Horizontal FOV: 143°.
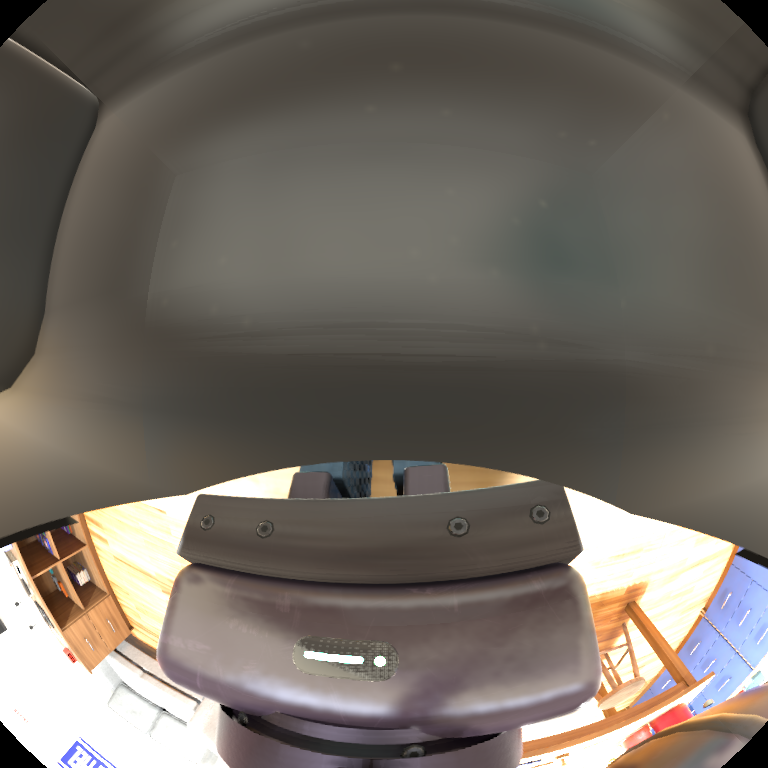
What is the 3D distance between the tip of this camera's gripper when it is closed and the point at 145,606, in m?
2.783

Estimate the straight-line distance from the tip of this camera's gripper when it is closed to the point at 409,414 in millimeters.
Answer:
107

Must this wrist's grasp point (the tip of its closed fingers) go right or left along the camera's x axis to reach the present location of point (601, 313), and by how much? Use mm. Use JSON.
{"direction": "right", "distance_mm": 25}

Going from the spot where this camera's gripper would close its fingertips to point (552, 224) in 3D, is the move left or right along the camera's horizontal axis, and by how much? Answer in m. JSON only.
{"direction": "right", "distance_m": 0.021}

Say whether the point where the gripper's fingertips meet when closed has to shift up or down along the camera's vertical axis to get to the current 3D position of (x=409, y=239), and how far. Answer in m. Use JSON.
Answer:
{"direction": "up", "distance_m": 0.022}

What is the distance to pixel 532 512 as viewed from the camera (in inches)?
2.19

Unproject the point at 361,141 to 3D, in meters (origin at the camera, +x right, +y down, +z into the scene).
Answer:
(-0.003, -0.031, 0.031)

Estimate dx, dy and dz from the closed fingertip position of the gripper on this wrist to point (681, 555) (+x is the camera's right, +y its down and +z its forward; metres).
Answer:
(1.733, 0.993, 0.849)

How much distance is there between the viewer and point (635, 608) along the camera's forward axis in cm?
96.8

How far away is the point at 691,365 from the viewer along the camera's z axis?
26mm

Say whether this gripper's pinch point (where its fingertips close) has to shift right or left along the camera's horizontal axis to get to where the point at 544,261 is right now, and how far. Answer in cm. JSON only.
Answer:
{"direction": "right", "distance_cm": 1.9}

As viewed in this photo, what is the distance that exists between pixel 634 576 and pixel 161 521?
2582mm

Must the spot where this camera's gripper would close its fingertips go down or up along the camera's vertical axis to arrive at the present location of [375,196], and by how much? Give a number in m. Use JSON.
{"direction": "up", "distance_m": 0.028}

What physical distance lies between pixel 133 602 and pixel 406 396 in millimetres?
2991

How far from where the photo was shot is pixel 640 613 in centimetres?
91.6

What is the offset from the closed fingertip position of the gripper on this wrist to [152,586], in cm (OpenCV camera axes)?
(-157.2, 136.9, 121.4)

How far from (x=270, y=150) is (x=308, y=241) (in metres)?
0.017

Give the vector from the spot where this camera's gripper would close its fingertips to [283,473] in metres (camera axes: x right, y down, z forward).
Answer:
(-0.085, 0.070, 0.113)

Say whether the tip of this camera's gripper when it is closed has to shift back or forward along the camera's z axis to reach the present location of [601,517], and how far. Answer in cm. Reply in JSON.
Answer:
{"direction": "forward", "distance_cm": 8.8}

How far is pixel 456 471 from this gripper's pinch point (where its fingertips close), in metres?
0.130
